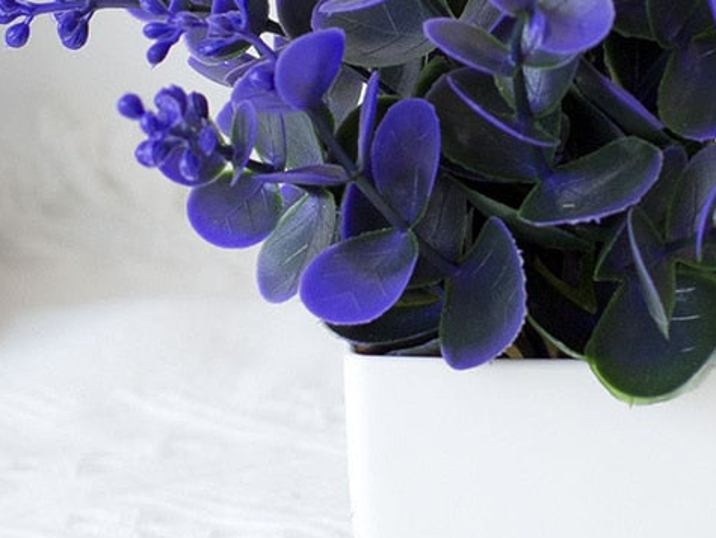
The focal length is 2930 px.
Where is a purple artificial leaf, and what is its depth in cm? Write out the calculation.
Pixel: (484, 301)
Edge pixels: (466, 367), (503, 222)
Size in pixels = sqrt((503 - 466)^2 + (367 - 222)^2) = 150 px
Physical size: about 2.2 cm
Depth = focal length * physical size / size in pixels = 2930 * 2.2 / 150 = 43.0 cm
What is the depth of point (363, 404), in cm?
44.0
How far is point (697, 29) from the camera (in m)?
0.431
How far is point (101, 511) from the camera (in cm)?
56.5
